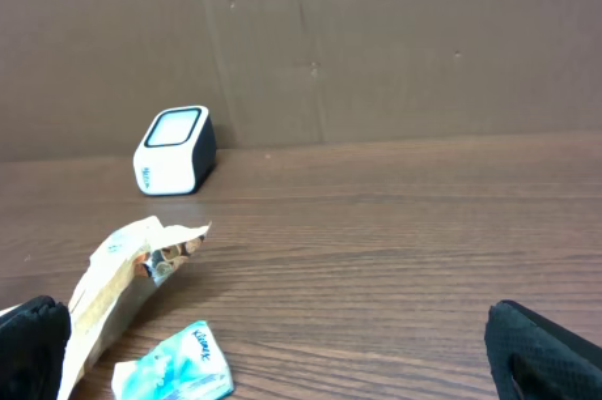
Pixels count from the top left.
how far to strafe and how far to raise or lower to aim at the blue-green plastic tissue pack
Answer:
left: 0.070 m / down: 0.172 m
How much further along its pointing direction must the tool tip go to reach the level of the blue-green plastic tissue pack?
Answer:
0.128 m
